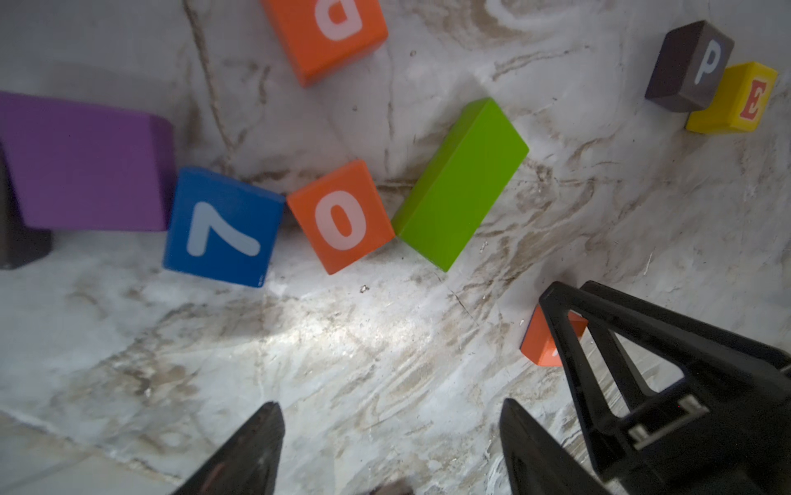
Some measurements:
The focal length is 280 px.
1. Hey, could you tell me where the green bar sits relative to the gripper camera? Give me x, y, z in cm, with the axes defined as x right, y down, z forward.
(2.8, -2.6, 11.0)
